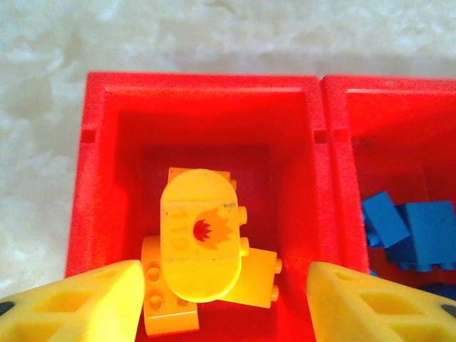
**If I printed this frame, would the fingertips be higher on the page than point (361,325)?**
Yes.

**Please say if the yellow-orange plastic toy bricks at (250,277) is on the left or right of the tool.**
Right.

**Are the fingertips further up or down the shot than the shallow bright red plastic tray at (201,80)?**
Down.

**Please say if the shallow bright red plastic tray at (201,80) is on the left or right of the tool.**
Left.

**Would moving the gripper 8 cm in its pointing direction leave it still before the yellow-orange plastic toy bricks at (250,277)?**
No.

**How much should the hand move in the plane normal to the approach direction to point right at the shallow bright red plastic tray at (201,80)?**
0.5 in to the left; 2.0 in up.

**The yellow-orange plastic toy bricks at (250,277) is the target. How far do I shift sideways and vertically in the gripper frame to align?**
0.6 in to the right; 2.1 in down.

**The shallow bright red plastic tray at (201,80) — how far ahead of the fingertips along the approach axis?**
About 3.1 in.

